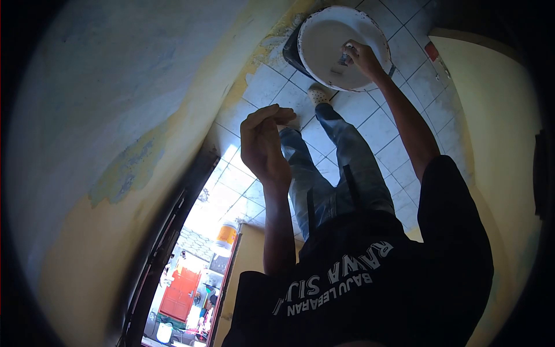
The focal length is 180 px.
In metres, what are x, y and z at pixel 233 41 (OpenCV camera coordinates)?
(-0.174, -0.540, 0.554)

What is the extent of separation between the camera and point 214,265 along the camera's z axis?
251.7 cm

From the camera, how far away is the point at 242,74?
1085 millimetres

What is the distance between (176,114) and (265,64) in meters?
0.754

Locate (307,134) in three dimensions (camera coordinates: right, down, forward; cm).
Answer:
(24.5, -31.0, 134.5)

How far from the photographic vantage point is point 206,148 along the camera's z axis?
1512 millimetres

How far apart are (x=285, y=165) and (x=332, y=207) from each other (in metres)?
0.328

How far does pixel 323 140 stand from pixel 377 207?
3.201ft

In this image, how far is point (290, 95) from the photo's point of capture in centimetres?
115.9

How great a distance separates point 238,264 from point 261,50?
2035 mm

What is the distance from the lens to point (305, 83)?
108.0 centimetres

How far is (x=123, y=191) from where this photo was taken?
393 mm

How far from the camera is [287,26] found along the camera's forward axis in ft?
2.781

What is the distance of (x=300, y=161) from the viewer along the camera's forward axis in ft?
3.120

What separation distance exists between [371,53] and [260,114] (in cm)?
40.4

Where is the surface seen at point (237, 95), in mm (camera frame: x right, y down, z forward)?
(-292, -586, 1207)

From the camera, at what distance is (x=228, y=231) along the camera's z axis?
2353 millimetres
